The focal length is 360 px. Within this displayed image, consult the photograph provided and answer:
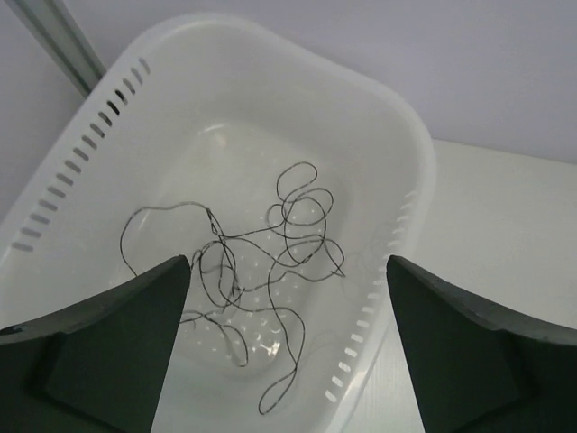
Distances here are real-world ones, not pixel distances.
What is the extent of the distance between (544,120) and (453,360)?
0.433 metres

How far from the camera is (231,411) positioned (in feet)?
1.240

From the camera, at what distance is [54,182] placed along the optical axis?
283mm

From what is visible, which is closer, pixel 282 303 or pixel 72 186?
pixel 72 186

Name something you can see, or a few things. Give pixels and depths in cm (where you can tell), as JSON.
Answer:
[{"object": "white slotted plastic basket", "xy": [401, 135], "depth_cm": 32.1}, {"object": "thin dark curly wire", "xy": [288, 225]}]

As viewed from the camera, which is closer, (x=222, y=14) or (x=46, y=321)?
(x=46, y=321)

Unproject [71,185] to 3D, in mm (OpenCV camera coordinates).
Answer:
(-173, -30, 299)

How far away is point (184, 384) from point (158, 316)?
0.300 meters

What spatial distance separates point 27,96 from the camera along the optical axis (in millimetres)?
355

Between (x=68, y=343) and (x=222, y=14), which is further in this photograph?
(x=222, y=14)

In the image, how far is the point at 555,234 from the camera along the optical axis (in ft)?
1.516

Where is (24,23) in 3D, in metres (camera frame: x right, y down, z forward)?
(-0.232, -0.183, 0.330)

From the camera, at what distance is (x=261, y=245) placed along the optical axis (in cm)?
42.2

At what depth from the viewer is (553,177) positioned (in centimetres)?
48.0

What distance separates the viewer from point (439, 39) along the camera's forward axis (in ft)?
1.005

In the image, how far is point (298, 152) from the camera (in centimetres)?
44.1

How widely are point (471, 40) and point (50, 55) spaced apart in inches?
16.29

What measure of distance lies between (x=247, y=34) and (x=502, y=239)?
1.311 feet
